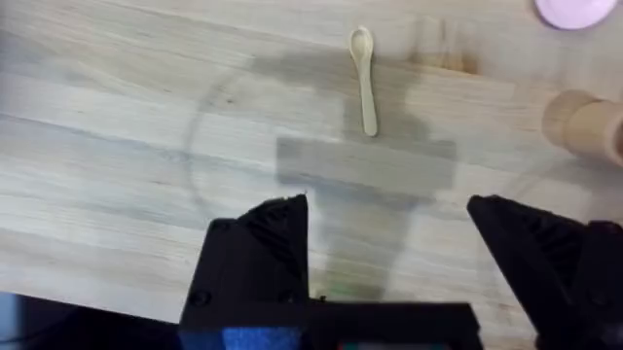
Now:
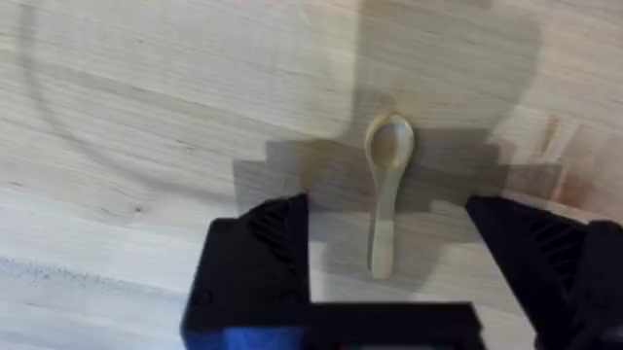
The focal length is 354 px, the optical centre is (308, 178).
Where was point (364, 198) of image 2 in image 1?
[352, 81]
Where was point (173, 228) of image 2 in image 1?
[248, 113]
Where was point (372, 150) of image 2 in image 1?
[352, 47]
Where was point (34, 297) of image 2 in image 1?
[161, 175]
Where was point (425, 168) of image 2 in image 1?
[383, 57]
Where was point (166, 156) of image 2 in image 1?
[247, 64]
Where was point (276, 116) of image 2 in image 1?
[302, 35]
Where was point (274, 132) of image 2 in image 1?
[302, 44]
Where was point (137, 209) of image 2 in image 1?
[229, 101]
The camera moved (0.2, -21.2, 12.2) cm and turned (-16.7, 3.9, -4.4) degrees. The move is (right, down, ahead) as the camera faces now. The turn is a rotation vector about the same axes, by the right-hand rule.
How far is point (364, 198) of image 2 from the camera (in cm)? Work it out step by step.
In image 1: (352, 81)
Lens distortion: small
Corrected for the turn = (352, 81) rotated by (16.7, -3.9, 4.4) degrees = (344, -39)
Parallax in y = -39 − 198 = -237 px
Pixels from centre = -39 − 178 = -217 px
Depth = (focal length × move down − pixels from centre × move ahead) / parallax = (354 × (-21.2) − (-217) × 12.2) / (-237) = (-7504.8 − (-2647.4)) / (-237) = -4857.4 / (-237) = 20.5 cm
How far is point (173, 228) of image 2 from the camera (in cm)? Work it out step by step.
In image 1: (248, 113)
Lens distortion: small
Corrected for the turn = (248, 113) rotated by (16.7, -3.9, 4.4) degrees = (225, -11)
Parallax in y = -11 − 228 = -239 px
Pixels from centre = -11 − 178 = -189 px
Depth = (focal length × move down − pixels from centre × move ahead) / parallax = (354 × (-21.2) − (-189) × 12.2) / (-239) = (-7504.8 − (-2305.8)) / (-239) = -5199 / (-239) = 21.8 cm
